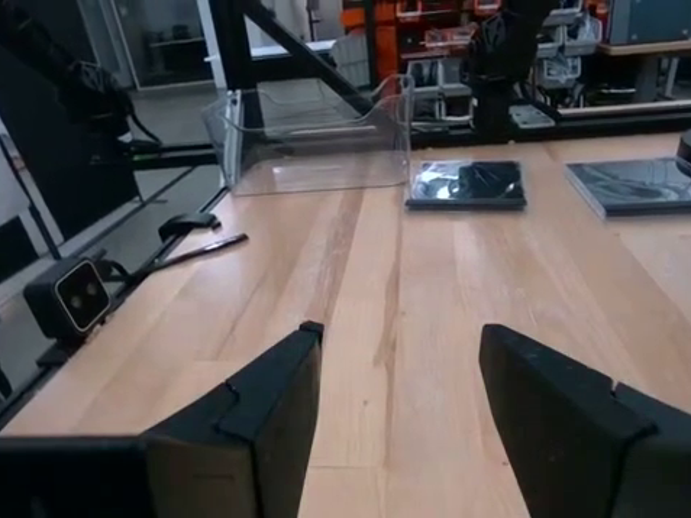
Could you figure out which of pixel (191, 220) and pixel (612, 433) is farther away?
pixel (191, 220)
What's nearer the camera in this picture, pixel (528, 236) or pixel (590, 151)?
pixel (528, 236)
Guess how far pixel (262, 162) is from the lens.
about 65.2 cm
